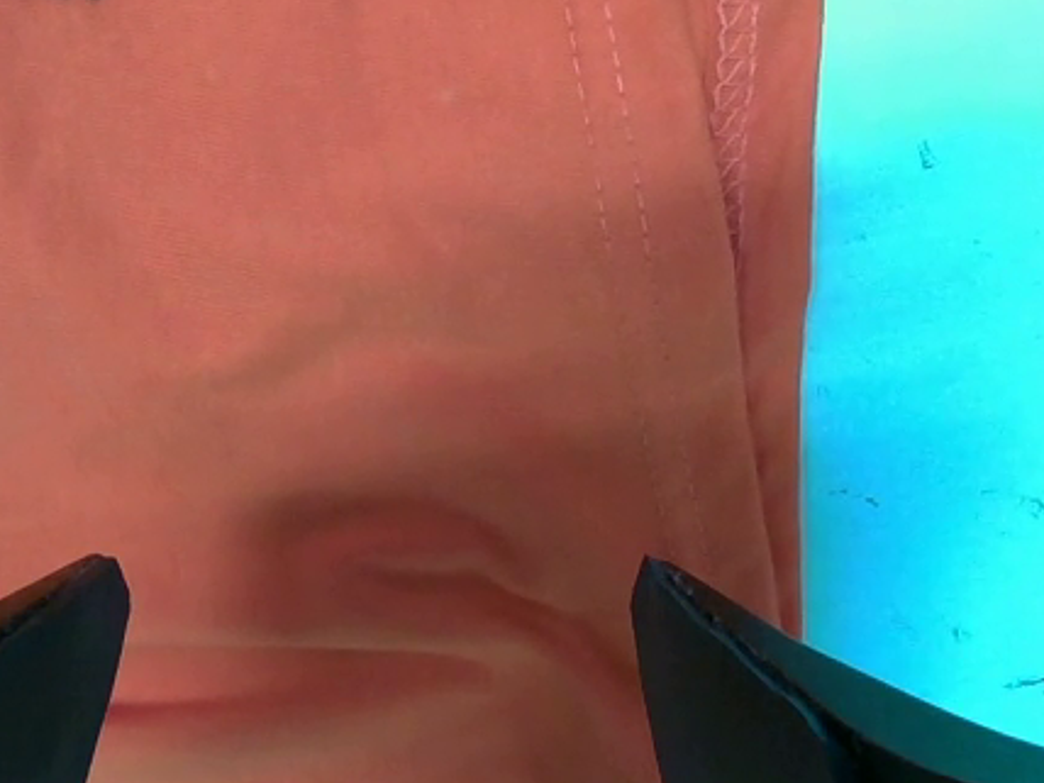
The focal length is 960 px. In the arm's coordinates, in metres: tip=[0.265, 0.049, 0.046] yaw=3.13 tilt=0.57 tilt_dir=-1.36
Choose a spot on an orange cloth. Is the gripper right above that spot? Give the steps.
Orange cloth: pixel (337, 269)
Going straight down, the gripper lands at: (411, 502)
Error right in the picture ≈ -0.014 m
Error up in the picture ≈ 0.044 m
Picture right, in the arm's axes = (cos(yaw), sin(yaw)) = (cos(3.13), sin(3.13)) = (-1.000, 0.012)
Picture up, in the arm's axes = (-sin(yaw), cos(yaw)) = (-0.012, -1.000)
Move = error right × picture right + error up × picture up = -0.014 × (-1.000, 0.012) + 0.044 × (-0.012, -1.000) = (0.013, -0.044) m
New position = tip + move = (0.265, 0.049) + (0.013, -0.044) = (0.278, 0.005) m
Distance to move = √(0.013² + (-0.044)²) = 0.046 m
Lined up (within 0.02 m)? 0.046 ≥ 0.02, so no
